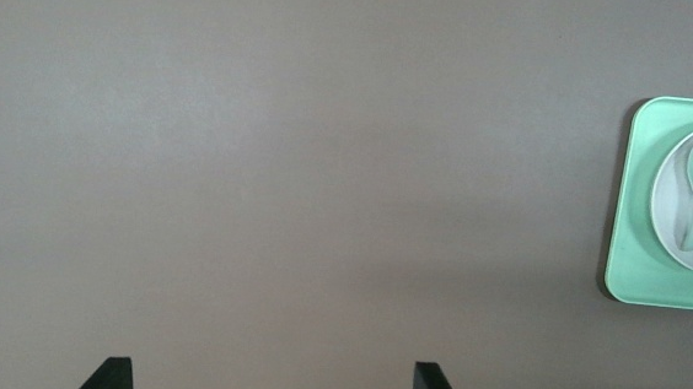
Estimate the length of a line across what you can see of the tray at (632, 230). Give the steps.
Actual size ≈ 26.3 cm
Edges: (648, 101), (648, 304)
Size in pixels = 304 − 101 = 203 px
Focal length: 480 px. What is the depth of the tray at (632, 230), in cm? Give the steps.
Distance from the camera = focal length × actual size ÷ size in pixels = 480 × 26.3 ÷ 203 = 62.2 cm
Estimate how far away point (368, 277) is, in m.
0.63
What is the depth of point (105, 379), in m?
0.14
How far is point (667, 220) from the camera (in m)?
0.59
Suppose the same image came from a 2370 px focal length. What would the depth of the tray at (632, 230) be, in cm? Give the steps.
Distance from the camera = focal length × actual size ÷ size in pixels = 2370 × 26.3 ÷ 203 = 307.0 cm
